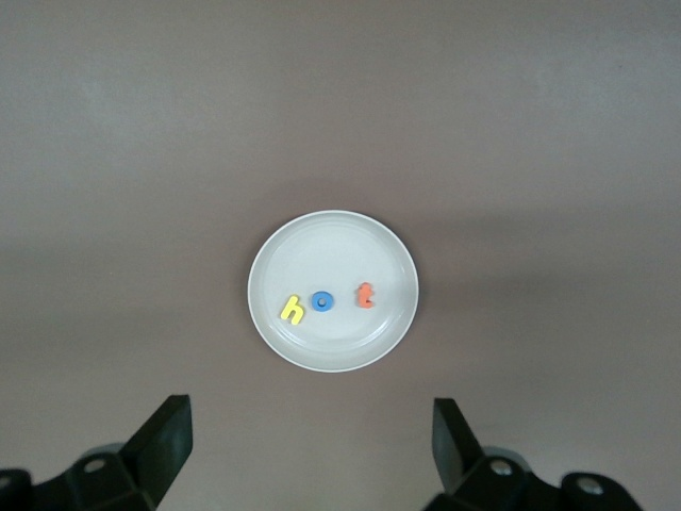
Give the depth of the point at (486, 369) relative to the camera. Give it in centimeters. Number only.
53.5
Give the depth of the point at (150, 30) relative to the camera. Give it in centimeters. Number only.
42.3
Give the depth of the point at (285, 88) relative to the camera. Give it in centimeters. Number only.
44.2
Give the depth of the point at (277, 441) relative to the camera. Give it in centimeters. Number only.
55.0
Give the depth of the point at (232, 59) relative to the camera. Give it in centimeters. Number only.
43.3
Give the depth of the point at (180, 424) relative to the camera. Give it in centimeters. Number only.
14.0
